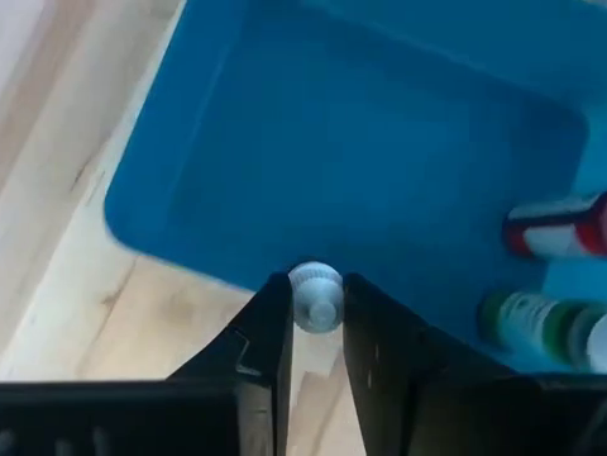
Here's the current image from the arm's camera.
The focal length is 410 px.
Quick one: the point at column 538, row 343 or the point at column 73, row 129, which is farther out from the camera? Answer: the point at column 73, row 129
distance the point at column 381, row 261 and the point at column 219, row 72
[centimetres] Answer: approx. 15.0 cm
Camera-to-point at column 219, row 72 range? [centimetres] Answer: approx. 24.7 cm
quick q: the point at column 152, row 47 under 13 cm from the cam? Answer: nope
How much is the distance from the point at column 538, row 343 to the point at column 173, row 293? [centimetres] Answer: approx. 19.2 cm
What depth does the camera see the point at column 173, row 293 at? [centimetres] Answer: approx. 23.9 cm
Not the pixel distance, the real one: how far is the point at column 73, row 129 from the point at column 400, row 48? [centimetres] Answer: approx. 20.6 cm
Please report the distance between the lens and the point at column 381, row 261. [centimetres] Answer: approx. 25.1 cm
